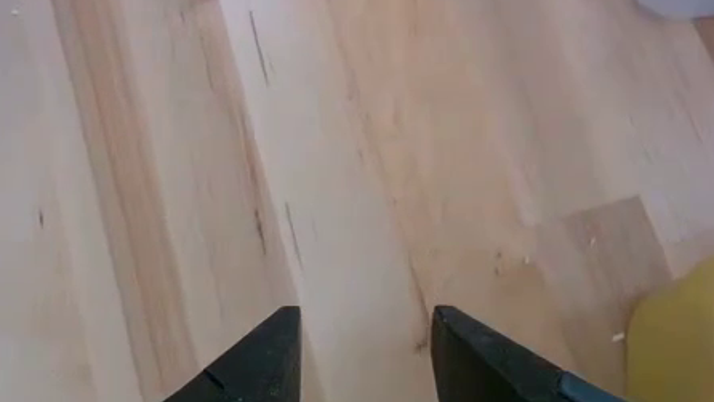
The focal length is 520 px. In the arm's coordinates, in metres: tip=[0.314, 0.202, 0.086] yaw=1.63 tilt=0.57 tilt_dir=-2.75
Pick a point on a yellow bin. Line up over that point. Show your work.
Yellow bin: pixel (700, 314)
Going straight down, the gripper lands at: (407, 338)
Error right in the picture ~ 0.081 m
Error up in the picture ~ 0.006 m
Picture right, in the arm's axes = (cos(yaw), sin(yaw)) = (cos(1.63), sin(1.63)) = (-0.059, 0.998)
Picture up, in the arm's axes = (-sin(yaw), cos(yaw)) = (-0.998, -0.059)
Move = error right * picture right + error up * picture up = 0.081 * (-0.059, 0.998) + 0.006 * (-0.998, -0.059) = (-0.011, 0.080) m
Target = tip + move = (0.314, 0.202) + (-0.011, 0.080) = (0.303, 0.282) m
Length of the move = sqrt((-0.011)**2 + 0.080**2) = 0.081 m
Lined up already (within 0.02 m)? 0.081 >= 0.02, so no
